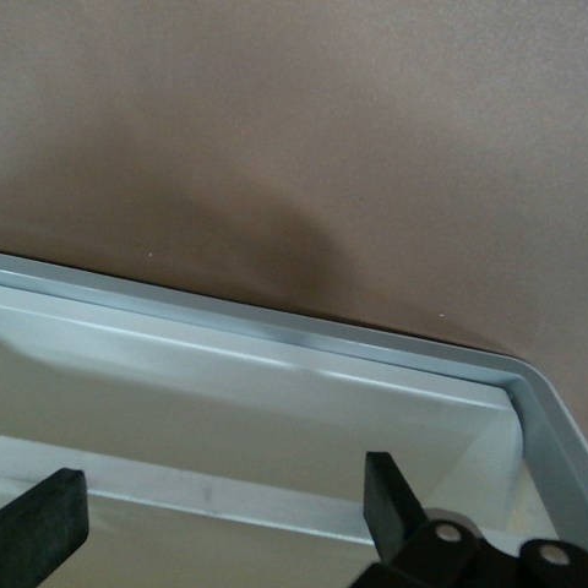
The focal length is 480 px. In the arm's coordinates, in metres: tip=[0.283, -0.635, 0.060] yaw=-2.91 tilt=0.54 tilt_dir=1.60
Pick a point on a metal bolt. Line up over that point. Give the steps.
Metal bolt: pixel (551, 551)
Where the gripper would land: (225, 478)
Offset right in the picture ≈ 0.076 m
Offset up in the picture ≈ 0.048 m, ignoring height (the point only appears below the landing spot because of the viewpoint)
Picture right, in the arm's axes = (cos(yaw), sin(yaw)) = (cos(-2.91), sin(-2.91)) = (-0.973, -0.230)
Picture up, in the arm's axes = (-sin(yaw), cos(yaw)) = (0.230, -0.973)
Move = offset right × picture right + offset up × picture up = 0.076 × (-0.973, -0.230) + 0.048 × (0.230, -0.973) = (-0.063, -0.064) m
New position = tip + move = (0.283, -0.635) + (-0.063, -0.064) = (0.220, -0.699) m
Distance to move = √((-0.063)² + (-0.064)²) = 0.090 m
Already lined up (within 0.02 m)? 0.090 ≥ 0.02, so no
